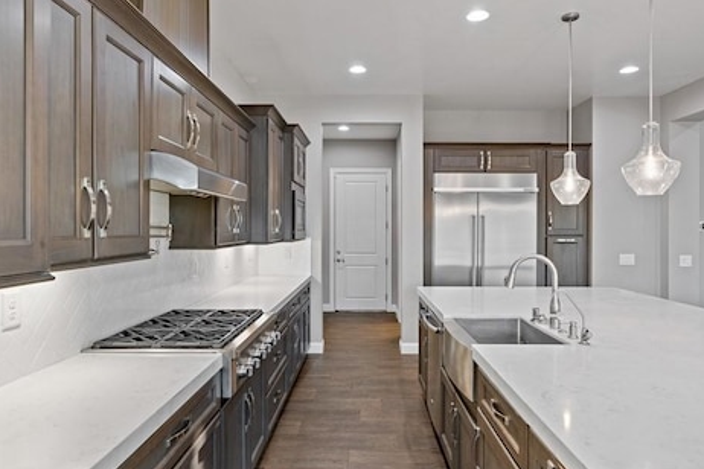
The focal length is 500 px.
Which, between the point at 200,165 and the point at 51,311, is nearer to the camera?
the point at 51,311

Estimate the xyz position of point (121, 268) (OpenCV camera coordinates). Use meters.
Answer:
(-1.07, 0.16, 2.34)

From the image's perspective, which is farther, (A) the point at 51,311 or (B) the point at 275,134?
(B) the point at 275,134

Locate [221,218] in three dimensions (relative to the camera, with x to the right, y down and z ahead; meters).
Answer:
(-0.77, -0.09, 2.95)

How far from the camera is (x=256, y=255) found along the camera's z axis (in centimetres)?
525

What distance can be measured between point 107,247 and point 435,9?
9.05 feet

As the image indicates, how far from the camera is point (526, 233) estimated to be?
18.4 ft

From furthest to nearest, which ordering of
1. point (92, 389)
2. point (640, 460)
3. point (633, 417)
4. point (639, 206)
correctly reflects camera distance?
point (639, 206) > point (92, 389) > point (633, 417) > point (640, 460)

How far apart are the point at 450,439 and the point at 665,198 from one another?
445 centimetres

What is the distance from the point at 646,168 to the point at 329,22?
92.7 inches

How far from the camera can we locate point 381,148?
8181mm

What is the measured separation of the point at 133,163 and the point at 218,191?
2.00 ft

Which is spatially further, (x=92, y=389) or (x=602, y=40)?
(x=602, y=40)

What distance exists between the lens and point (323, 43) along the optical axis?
4.07 metres

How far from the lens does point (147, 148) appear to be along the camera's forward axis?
190 cm

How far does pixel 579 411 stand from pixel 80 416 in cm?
131

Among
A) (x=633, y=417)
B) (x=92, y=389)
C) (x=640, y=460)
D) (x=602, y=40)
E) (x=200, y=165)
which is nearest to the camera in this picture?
(x=640, y=460)

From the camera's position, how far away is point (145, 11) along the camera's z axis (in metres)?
2.07

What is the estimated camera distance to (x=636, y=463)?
3.27 ft

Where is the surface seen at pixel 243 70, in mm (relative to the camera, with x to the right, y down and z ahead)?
(-1050, -1583, 4838)

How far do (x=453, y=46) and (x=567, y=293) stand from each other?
7.13 ft

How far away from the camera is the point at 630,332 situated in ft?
7.38

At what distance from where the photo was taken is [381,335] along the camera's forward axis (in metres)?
6.47
